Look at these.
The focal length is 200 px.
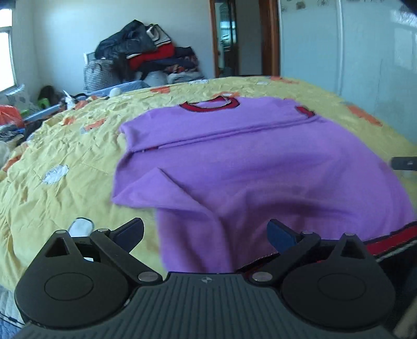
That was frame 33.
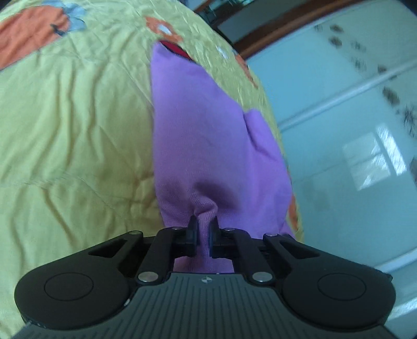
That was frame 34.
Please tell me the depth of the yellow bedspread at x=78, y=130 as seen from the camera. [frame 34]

About 126 millimeters.

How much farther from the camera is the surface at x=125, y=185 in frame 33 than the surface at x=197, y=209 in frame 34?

109 millimeters.

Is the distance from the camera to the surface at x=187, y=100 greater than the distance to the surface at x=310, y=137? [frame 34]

No.

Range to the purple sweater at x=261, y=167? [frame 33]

About 264 millimeters.

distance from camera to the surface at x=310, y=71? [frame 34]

About 902 millimeters.

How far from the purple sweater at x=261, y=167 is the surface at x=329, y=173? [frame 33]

About 98 millimeters.

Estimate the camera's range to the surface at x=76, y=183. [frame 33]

About 277 millimeters.

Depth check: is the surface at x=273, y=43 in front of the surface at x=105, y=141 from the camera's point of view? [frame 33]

No.

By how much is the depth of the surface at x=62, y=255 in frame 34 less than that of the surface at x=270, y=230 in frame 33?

43 millimeters.

